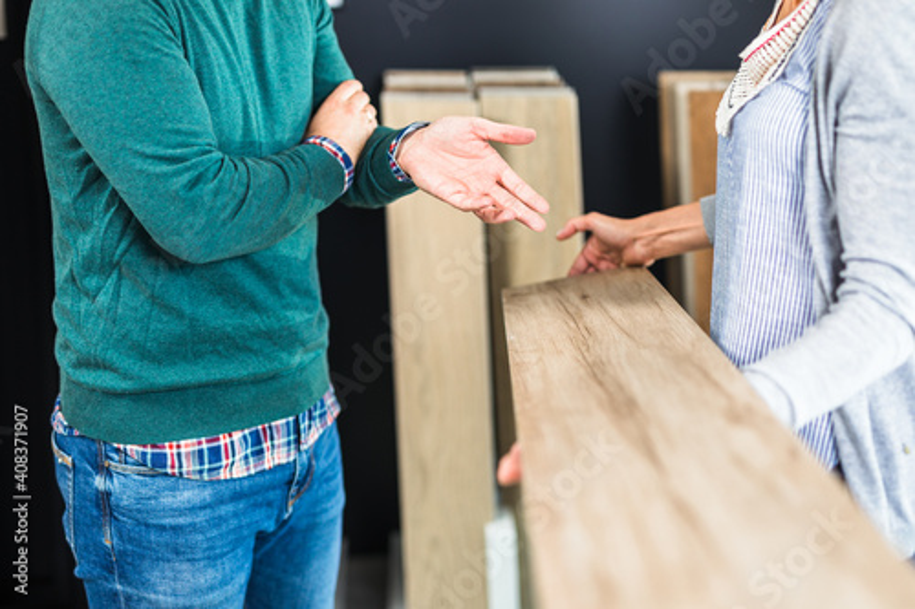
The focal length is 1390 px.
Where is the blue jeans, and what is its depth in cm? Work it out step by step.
Pixel: (202, 531)
Edge pixels: (66, 520), (337, 538)
Apparent size = √((337 - 66)² + (538 - 520)²) = 272 px
Actual size ≈ 36.0 cm
Distance from the camera = focal length × actual size / apparent size = 1390 × 36.0 / 272 = 184.0 cm
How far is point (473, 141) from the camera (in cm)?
190.3
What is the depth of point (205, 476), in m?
1.819
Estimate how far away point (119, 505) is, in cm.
180.5
